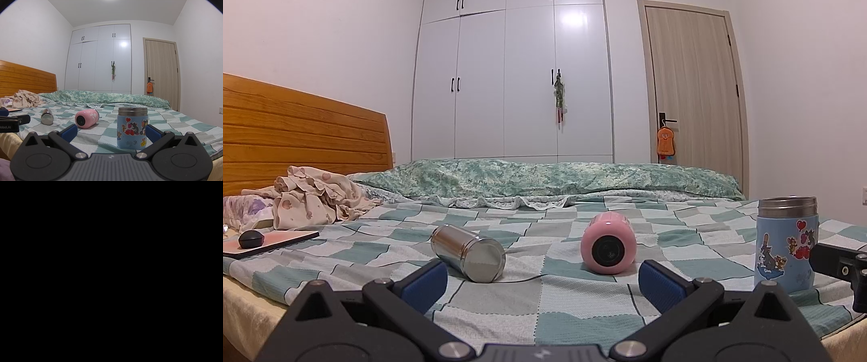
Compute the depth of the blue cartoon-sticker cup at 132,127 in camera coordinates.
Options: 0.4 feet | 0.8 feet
0.8 feet
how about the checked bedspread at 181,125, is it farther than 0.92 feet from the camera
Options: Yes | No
Yes
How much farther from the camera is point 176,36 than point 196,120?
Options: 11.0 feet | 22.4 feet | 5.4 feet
5.4 feet
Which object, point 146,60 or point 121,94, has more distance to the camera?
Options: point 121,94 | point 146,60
point 146,60
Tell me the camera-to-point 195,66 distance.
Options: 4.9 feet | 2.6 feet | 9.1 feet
4.9 feet
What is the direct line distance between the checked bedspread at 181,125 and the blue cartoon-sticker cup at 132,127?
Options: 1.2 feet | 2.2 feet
1.2 feet
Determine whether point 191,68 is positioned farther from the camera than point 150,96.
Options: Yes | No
Yes
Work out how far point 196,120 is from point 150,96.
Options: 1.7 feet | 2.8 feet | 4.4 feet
2.8 feet
